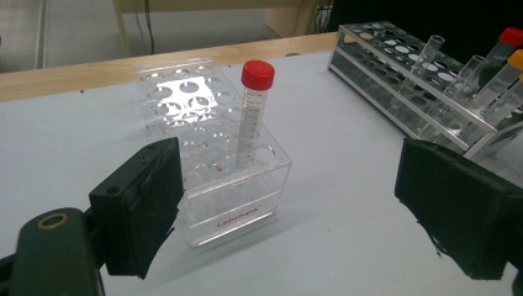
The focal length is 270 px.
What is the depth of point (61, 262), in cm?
4.9
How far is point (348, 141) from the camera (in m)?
0.328
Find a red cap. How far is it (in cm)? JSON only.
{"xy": [258, 70], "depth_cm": 17.0}
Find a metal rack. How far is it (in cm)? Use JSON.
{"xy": [373, 61], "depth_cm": 39.0}
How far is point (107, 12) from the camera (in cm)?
205.3
